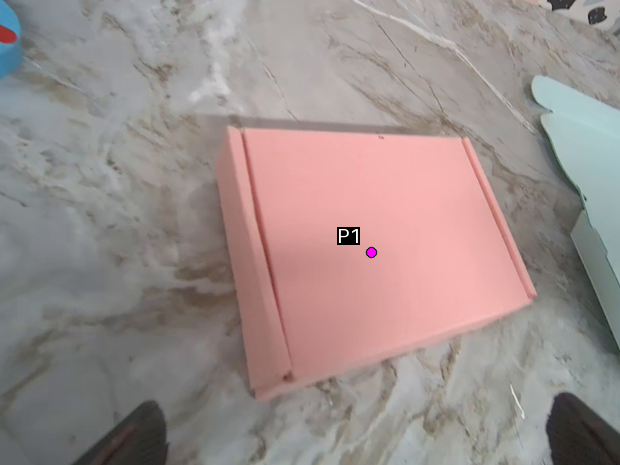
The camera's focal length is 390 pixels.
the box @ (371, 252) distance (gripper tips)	9.0 centimetres
